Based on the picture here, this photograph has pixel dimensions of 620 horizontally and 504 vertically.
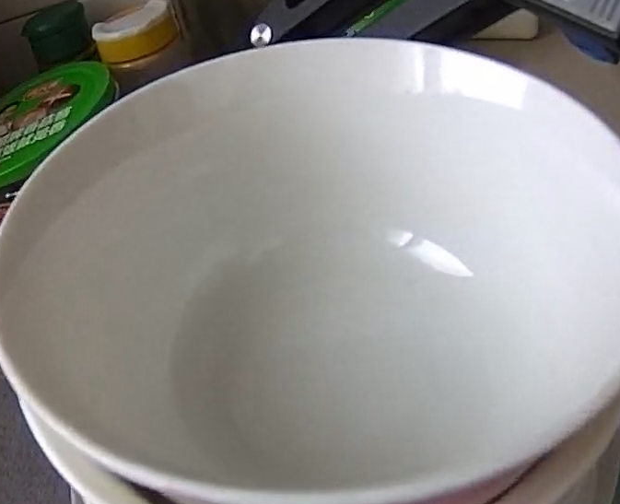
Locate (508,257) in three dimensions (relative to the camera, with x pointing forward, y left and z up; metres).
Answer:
(0.126, -0.037, 0.000)

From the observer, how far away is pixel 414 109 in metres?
0.135

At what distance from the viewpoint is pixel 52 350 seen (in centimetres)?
10.0

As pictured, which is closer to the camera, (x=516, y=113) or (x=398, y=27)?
(x=516, y=113)

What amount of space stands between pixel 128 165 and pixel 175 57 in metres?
0.275

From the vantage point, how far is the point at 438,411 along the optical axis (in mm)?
117

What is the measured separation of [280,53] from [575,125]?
6.0 centimetres

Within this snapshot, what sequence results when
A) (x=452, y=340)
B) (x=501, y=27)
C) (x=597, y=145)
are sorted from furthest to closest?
(x=501, y=27) → (x=452, y=340) → (x=597, y=145)

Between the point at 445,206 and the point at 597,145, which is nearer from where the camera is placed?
the point at 597,145

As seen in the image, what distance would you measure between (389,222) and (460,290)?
0.022 meters

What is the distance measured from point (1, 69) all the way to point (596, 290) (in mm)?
439

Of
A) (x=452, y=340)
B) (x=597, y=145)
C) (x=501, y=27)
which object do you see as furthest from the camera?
(x=501, y=27)

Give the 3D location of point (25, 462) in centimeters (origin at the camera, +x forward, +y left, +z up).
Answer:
(27.3, 12.6, -8.8)

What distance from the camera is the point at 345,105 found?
0.139m

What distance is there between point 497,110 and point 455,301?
0.038 m

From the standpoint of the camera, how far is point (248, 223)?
14.3cm

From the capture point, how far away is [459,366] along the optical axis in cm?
12.2

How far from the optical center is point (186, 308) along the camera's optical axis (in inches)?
5.24

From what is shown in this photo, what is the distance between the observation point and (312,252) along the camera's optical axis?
0.144m

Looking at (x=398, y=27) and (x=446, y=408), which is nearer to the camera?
(x=446, y=408)

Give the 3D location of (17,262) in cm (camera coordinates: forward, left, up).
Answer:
(10.3, 4.7, 0.0)

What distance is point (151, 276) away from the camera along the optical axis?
0.130 meters
